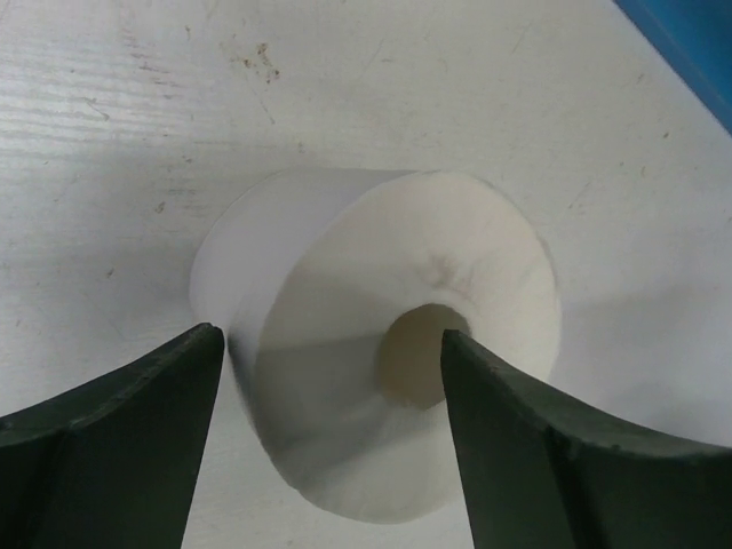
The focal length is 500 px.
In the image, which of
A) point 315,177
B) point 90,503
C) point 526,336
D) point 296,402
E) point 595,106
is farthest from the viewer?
point 595,106

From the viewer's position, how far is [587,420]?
0.081m

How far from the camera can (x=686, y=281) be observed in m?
0.374

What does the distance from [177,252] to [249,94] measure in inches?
2.92

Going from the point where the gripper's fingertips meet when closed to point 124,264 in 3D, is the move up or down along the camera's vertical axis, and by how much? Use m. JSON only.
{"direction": "up", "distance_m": 0.023}

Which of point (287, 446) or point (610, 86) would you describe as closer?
point (287, 446)

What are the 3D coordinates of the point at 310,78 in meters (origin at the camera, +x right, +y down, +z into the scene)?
(-0.025, -0.087, 0.219)

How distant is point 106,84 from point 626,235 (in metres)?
0.313

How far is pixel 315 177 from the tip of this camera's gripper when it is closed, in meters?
0.074

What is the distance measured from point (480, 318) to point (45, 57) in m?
0.180

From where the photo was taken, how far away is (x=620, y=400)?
14.53 inches

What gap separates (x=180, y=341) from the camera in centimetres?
12.4

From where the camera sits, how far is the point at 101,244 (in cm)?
19.5

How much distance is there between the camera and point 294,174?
0.218 meters

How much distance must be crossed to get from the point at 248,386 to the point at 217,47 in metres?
0.144

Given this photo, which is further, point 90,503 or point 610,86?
point 610,86

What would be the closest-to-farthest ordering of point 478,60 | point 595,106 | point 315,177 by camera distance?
1. point 315,177
2. point 478,60
3. point 595,106

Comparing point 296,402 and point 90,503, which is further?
point 296,402

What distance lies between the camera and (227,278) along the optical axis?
164 mm

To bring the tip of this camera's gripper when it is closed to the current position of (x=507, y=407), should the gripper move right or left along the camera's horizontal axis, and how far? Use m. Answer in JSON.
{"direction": "right", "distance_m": 0.037}

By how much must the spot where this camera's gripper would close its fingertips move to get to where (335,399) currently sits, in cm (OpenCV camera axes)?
(0.3, 1.7, -0.9)

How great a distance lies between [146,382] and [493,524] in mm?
74

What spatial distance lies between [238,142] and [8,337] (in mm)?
121

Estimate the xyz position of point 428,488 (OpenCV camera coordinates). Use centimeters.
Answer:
(2.0, 7.1, 16.3)

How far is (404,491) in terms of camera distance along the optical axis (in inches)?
6.24

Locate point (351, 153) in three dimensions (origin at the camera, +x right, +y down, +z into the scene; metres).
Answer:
(-0.007, -0.057, 0.236)

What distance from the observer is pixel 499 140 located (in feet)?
0.892
